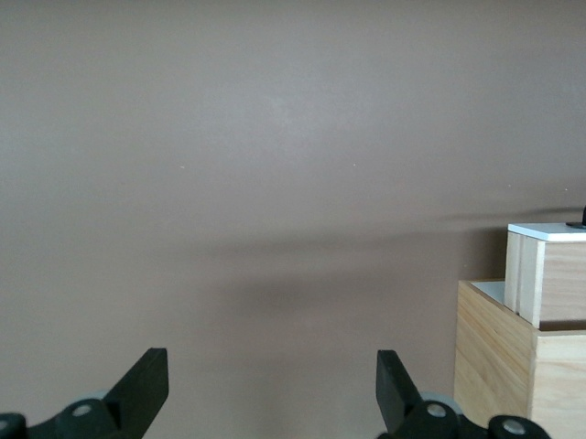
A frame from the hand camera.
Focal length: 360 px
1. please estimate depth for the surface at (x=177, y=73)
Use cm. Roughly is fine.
55
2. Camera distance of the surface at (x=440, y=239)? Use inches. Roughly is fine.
23
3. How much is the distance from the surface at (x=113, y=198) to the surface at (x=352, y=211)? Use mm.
392
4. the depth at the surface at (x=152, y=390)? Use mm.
136
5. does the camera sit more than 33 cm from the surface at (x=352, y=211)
Yes.
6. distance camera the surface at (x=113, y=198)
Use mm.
578
